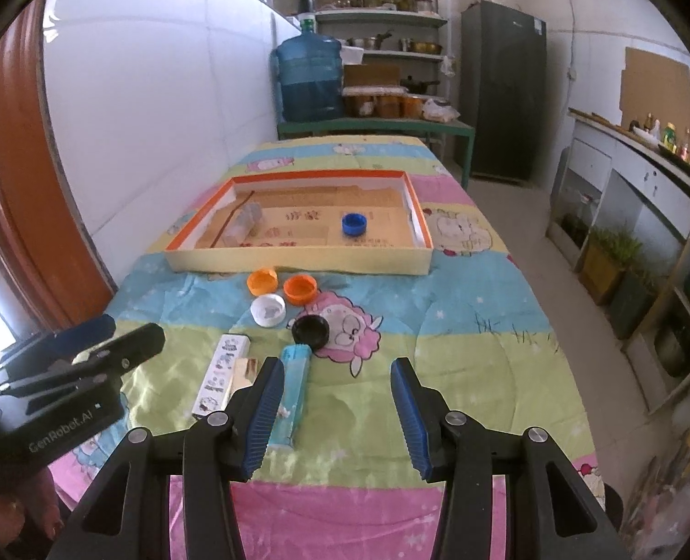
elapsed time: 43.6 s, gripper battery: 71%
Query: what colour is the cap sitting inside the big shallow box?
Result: dark blue
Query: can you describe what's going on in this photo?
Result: a gripper with dark jaws is reaching over a long table covered with a colourful cloth, in what looks like a kitchen. on the table there are some small round caps, a couple of slim boxes and a shallow open box. behind it you can see a big water jug, shelves with pots and a tall dark fridge.
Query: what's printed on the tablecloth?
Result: coloured stripes with cartoon sheep
Query: What depth would a depth sensor at the camera report for the box @ (x=221, y=373)? No need to be exact. Say it as you would aloud.
Result: One hundred ninety-one millimetres
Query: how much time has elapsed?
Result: 43.6 seconds have elapsed.
